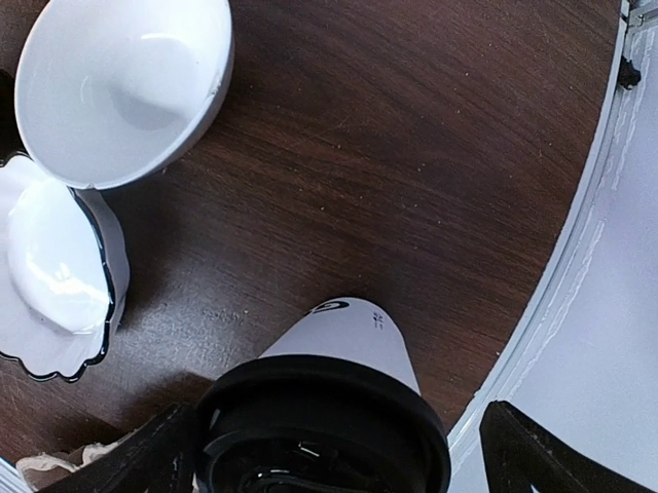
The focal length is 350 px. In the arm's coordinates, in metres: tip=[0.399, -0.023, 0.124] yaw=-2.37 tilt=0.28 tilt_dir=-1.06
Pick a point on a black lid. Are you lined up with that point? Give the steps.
Black lid: at (293, 423)
Going straight down, the gripper lands at: (339, 430)
Gap right in the image ≈ -0.012 m
Gap up in the image ≈ 0.014 m
Image right, in the arm's axes = (cos(yaw), sin(yaw)) = (cos(-2.37), sin(-2.37)) = (-0.717, -0.697)
Image up, in the arm's axes = (-sin(yaw), cos(yaw)) = (0.697, -0.717)
Move = gap right × image right + gap up × image up = -0.012 × (-0.717, -0.697) + 0.014 × (0.697, -0.717) = (0.018, -0.002) m
Goal = tip + move = (0.399, -0.023) + (0.018, -0.002) = (0.417, -0.025) m
Distance to move = √(0.018² + (-0.002)²) = 0.018 m
Lined up (within 0.02 m)? 0.018 < 0.02, so yes
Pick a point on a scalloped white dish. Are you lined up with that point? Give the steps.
Scalloped white dish: at (65, 272)
Going straight down, the gripper lands at: (339, 430)
Gap right in the image ≈ -0.169 m
Gap up in the image ≈ 0.028 m
Image right, in the arm's axes = (cos(yaw), sin(yaw)) = (cos(-2.37), sin(-2.37)) = (-0.717, -0.697)
Image up, in the arm's axes = (-sin(yaw), cos(yaw)) = (0.697, -0.717)
Move = gap right × image right + gap up × image up = -0.169 × (-0.717, -0.697) + 0.028 × (0.697, -0.717) = (0.141, 0.098) m
Goal = tip + move = (0.399, -0.023) + (0.141, 0.098) = (0.540, 0.075) m
Distance to move = √(0.141² + 0.098²) = 0.172 m
Lined up (within 0.02 m)? 0.172 ≥ 0.02, so no
